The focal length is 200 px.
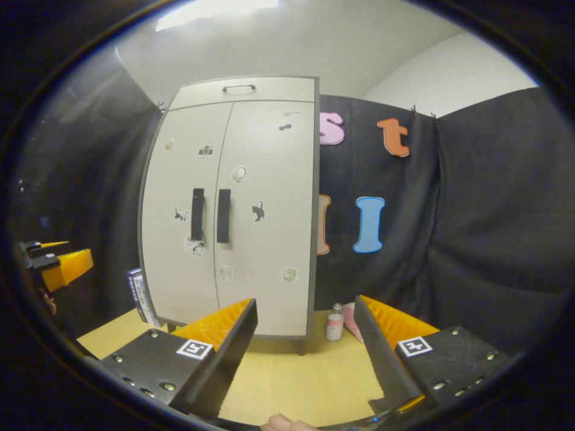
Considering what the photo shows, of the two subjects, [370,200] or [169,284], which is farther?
[370,200]

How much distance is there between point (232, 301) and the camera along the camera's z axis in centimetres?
50.5

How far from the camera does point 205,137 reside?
52.4cm

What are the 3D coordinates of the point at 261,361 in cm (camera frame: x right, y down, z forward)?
(-11.1, 59.2, 49.7)

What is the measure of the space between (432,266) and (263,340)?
0.920 m

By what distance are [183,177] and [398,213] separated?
1.043 meters

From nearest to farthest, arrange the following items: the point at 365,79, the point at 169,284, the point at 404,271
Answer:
1. the point at 169,284
2. the point at 404,271
3. the point at 365,79

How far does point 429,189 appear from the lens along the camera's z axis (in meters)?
0.848

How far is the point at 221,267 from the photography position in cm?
50.5

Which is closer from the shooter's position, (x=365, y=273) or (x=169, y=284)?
(x=169, y=284)

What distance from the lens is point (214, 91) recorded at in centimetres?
52.3

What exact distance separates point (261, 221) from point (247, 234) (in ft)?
0.176

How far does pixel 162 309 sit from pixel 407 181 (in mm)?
1353

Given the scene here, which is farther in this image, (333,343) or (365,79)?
(365,79)

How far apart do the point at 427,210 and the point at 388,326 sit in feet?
3.458

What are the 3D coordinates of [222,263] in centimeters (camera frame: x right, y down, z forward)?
(-18.4, 14.9, 50.4)

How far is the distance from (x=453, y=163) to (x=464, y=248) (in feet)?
1.644

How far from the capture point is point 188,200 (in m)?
0.515

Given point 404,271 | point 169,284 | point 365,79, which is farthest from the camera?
point 365,79

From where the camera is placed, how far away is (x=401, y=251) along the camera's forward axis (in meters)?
0.933

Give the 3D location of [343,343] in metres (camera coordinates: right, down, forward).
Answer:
(0.224, 0.620, 0.625)

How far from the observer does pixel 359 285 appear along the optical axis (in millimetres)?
982

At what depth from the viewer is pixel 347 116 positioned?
0.972 m
